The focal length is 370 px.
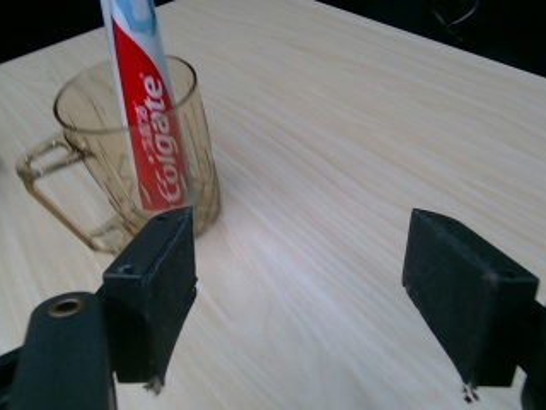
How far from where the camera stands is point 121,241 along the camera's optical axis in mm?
250

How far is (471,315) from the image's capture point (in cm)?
7.2

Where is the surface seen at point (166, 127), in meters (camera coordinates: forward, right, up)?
(0.182, -0.053, 0.038)

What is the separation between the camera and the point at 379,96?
13.77 inches

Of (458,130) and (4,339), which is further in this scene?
(458,130)

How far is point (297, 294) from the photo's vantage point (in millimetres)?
223

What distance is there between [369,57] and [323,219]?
0.229 m

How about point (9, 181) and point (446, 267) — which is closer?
point (446, 267)

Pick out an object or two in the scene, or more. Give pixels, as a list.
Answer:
- clear amber glass mug [128,171]

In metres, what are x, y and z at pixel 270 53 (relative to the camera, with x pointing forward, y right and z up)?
(0.417, -0.003, 0.170)

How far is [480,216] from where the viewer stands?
0.253 m

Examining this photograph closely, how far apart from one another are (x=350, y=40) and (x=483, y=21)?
55.65 inches

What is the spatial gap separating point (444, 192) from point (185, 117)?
189 millimetres

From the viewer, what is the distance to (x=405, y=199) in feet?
0.873

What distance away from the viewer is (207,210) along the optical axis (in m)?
0.249

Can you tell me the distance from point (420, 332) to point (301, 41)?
34.8 centimetres

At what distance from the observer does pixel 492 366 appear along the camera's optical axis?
71 mm

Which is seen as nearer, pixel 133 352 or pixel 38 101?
pixel 133 352
